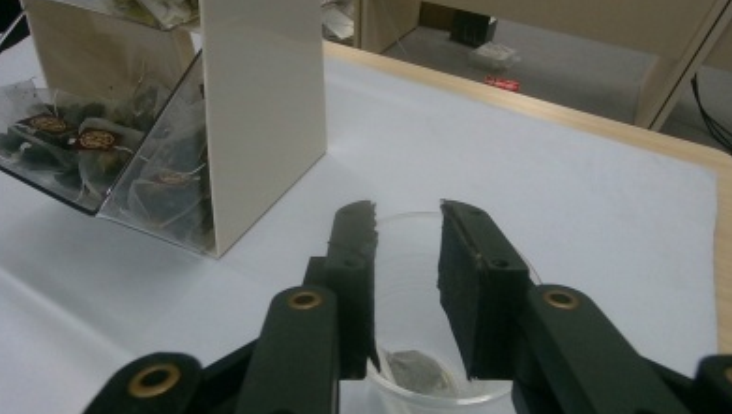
Tell me the distance between the camera and the surface at (x=453, y=19). Answer in millimeters. About 1973 mm from the camera.
From where this photo was taken, how far away is the surface at (x=407, y=195) in millimeters? 297 mm, roughly.
Could you work out the distance between the surface at (x=407, y=195) and the surface at (x=680, y=90) in millimeters? Close to 1494 mm.
